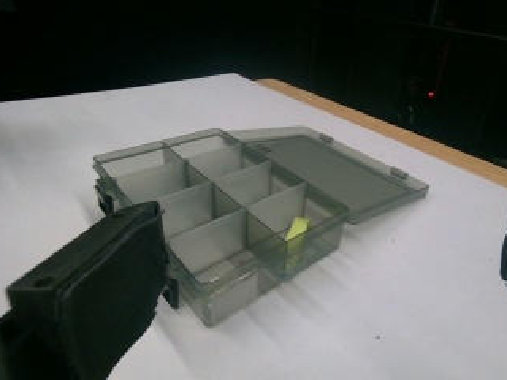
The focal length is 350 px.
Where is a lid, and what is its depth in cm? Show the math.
Position in the image: (366, 184)
Opposite edges: (237, 131), (398, 207)
Span in the image = √((398 - 237)² + (207 - 131)²) = 178 px
True span ≈ 20.4 cm
Distance = focal length × true span / span in the image = 350 × 20.4 / 178 = 40.1 cm
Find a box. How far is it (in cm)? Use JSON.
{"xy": [259, 190], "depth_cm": 32.9}
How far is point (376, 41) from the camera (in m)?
1.495
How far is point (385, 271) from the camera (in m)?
0.274
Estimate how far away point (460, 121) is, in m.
1.799
